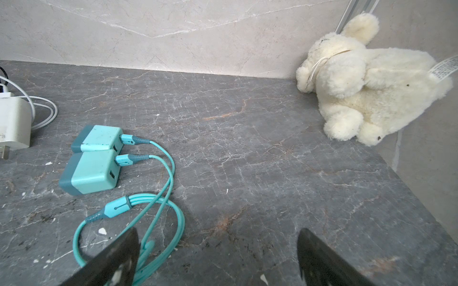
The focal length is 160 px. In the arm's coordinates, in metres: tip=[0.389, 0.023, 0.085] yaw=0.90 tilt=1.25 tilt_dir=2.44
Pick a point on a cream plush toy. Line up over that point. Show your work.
Cream plush toy: pixel (366, 81)
Going straight down, the gripper lands at: (210, 263)
Offset right in the image: about 0.208 m
Offset up in the image: about 0.180 m
Image right, in the arm's axes = (cos(yaw), sin(yaw)) = (cos(0.90), sin(0.90)) = (0.622, 0.783)
Image up, in the arm's axes = (-sin(yaw), cos(yaw)) = (-0.783, 0.622)
Move = offset right * image right + offset up * image up = 0.208 * (0.622, 0.783) + 0.180 * (-0.783, 0.622) = (-0.012, 0.275) m
Target = tip + move = (0.389, 0.023) + (-0.012, 0.275) = (0.377, 0.298) m
Length of the move = sqrt((-0.012)^2 + 0.275^2) = 0.275 m
Already lined up (within 0.02 m)? 0.275 >= 0.02, so no
